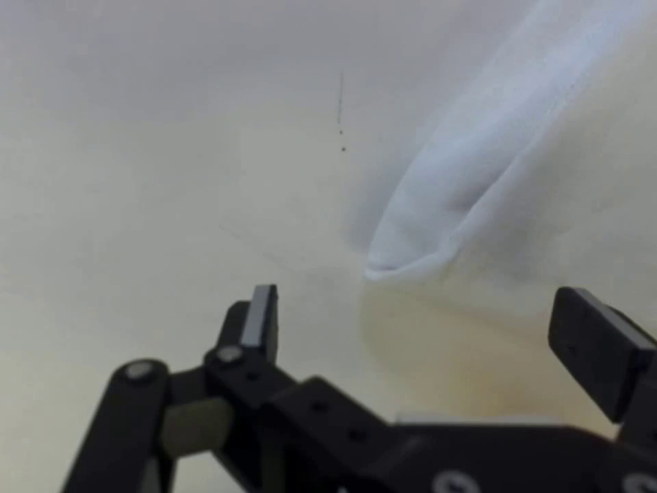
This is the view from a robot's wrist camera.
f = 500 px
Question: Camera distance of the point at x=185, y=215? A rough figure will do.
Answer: 20 cm

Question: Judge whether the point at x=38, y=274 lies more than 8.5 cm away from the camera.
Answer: yes

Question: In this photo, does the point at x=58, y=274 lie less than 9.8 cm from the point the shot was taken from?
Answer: no

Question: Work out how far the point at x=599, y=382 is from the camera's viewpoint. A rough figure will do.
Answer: 14 cm

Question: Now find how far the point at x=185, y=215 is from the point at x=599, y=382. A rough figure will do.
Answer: 16 cm

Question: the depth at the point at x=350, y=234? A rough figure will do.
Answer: 21 cm

